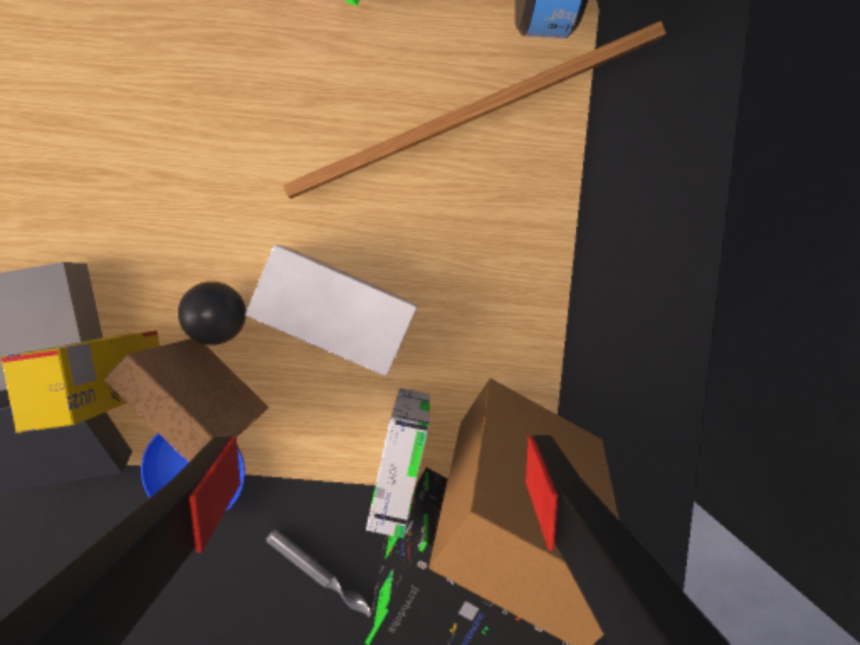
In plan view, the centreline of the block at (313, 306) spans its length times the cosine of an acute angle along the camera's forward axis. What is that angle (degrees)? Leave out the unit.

69

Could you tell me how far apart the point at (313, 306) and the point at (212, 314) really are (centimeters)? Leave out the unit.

6.3

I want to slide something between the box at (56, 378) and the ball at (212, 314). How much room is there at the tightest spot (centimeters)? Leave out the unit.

2.8

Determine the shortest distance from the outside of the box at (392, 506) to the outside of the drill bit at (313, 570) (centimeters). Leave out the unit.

7.7

